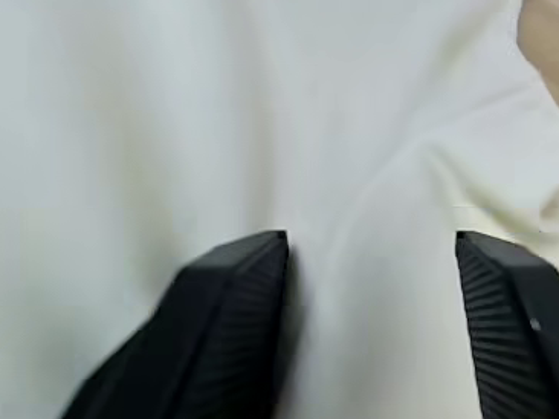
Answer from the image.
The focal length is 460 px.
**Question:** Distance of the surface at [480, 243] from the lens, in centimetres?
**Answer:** Roughly 8.1 centimetres

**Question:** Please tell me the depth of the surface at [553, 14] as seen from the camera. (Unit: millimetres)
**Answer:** Roughly 195 millimetres

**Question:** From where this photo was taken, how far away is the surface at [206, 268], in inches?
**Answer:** Roughly 2.9 inches

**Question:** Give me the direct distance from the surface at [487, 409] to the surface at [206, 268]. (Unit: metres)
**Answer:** Roughly 0.052 metres

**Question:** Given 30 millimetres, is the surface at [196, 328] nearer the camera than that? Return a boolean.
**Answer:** False

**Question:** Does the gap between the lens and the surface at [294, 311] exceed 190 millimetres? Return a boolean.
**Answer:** False

